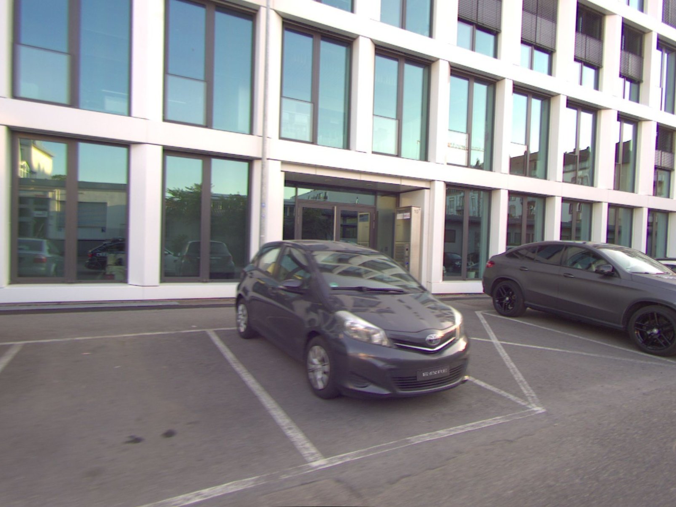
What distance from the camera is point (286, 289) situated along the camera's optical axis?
4.64 metres

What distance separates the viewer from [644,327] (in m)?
6.87

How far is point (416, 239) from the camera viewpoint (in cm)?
1258

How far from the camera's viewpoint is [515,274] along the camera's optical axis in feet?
29.8

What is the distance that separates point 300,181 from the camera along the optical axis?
11928mm

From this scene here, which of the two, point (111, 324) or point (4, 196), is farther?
point (4, 196)

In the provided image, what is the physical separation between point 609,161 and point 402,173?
9.85 metres

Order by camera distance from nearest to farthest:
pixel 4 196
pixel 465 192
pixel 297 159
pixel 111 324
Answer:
1. pixel 111 324
2. pixel 4 196
3. pixel 297 159
4. pixel 465 192

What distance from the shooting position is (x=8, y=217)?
7.91m

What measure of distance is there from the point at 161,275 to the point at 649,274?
9.47 metres

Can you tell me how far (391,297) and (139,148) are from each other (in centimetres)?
692

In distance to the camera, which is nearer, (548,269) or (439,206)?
(548,269)

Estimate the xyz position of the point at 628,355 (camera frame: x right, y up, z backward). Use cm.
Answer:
(444, -150, -650)

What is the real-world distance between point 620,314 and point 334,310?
231 inches

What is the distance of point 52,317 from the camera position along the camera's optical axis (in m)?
6.80

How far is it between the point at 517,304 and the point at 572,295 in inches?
50.4

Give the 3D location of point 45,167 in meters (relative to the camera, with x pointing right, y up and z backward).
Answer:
(-5.85, 1.65, -8.17)

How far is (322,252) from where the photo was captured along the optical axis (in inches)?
200

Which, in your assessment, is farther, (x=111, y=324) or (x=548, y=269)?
(x=548, y=269)

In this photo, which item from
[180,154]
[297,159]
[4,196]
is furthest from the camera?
[297,159]

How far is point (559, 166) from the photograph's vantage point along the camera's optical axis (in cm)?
1500

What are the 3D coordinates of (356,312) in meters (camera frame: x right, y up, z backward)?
(0.18, -0.53, -3.93)

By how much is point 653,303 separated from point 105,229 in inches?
403
